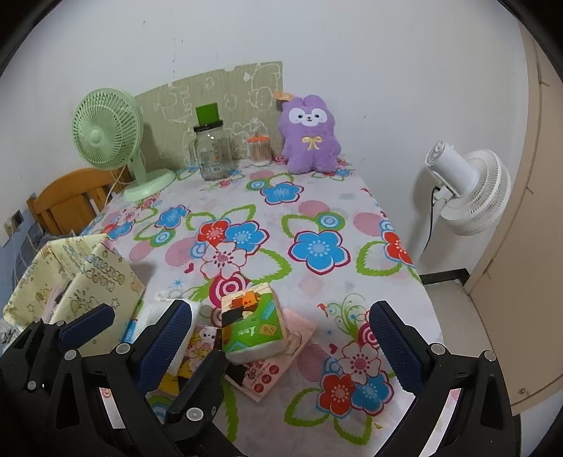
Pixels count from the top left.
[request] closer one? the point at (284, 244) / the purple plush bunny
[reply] the point at (284, 244)
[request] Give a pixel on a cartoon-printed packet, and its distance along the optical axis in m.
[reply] (197, 352), 0.161 m
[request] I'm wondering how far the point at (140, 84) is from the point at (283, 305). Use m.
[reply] 0.712 m
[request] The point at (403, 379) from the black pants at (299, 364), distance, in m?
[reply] no black pants visible
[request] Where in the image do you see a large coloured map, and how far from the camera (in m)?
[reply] large coloured map not visible
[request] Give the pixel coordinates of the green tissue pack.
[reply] (254, 322)
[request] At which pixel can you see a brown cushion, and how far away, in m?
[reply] not visible
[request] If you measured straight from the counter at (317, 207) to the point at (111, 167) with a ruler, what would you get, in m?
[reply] 0.500 m
